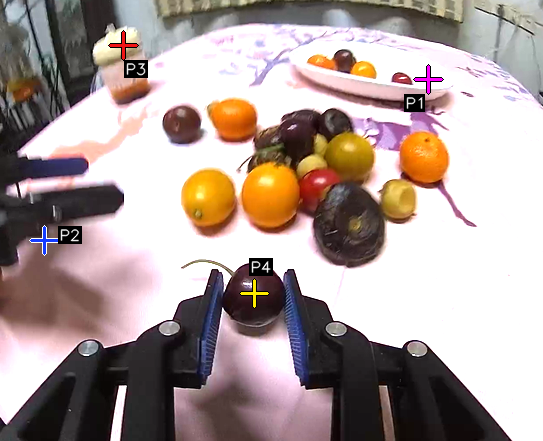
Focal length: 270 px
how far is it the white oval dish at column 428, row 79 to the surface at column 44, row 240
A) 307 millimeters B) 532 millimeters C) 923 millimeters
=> B
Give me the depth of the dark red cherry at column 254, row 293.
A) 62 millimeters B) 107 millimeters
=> B
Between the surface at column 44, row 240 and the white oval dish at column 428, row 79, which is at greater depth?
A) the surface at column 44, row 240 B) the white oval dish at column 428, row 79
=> B
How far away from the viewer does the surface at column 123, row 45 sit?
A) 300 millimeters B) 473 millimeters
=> A
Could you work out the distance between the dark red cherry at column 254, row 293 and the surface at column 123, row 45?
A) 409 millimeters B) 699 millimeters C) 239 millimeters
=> A
